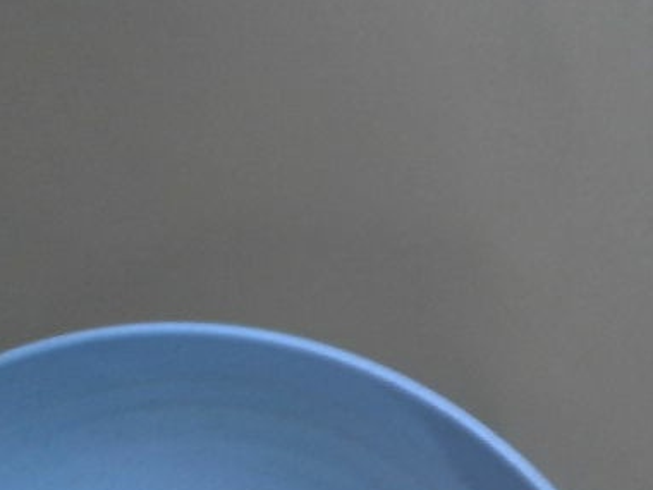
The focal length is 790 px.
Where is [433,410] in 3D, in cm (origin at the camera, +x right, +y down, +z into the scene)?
(2.8, 4.3, 20.6)

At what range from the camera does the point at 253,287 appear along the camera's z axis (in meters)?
0.22

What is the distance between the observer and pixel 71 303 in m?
0.23

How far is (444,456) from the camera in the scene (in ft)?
0.68

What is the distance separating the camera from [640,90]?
0.22 metres

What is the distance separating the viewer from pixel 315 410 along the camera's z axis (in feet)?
0.70

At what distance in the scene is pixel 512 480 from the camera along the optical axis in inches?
7.95

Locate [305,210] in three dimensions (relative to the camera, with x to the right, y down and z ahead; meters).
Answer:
(-0.006, -0.009, 0.218)

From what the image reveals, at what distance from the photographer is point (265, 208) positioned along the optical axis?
219 mm

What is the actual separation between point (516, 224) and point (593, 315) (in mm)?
32

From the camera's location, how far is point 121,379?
8.53 inches

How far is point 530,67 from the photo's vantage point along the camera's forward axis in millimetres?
216

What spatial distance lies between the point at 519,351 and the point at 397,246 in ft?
0.14

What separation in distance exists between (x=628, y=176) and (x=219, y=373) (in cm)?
12.3

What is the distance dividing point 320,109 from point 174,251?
5.6 cm

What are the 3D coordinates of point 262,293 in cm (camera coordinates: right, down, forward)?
(-1.7, 1.3, 21.8)

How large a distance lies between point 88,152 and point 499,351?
126mm

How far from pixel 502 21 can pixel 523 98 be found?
23 millimetres
